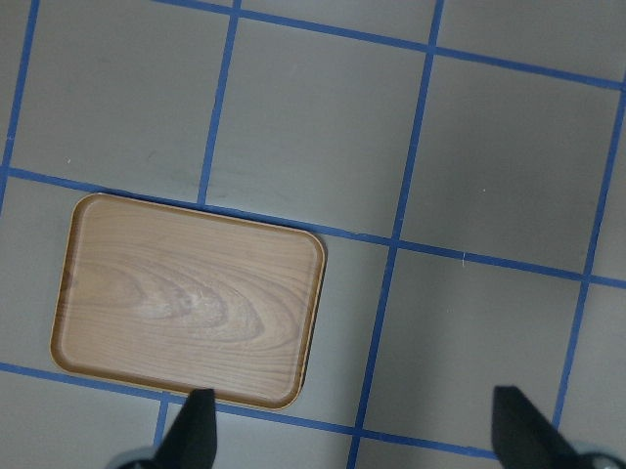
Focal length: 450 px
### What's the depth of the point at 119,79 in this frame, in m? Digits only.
0.552

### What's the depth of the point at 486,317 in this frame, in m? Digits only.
0.560

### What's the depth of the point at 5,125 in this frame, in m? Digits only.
0.551

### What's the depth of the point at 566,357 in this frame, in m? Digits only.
0.562

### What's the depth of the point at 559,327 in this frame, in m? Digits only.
0.561

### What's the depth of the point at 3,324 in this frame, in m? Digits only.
0.557

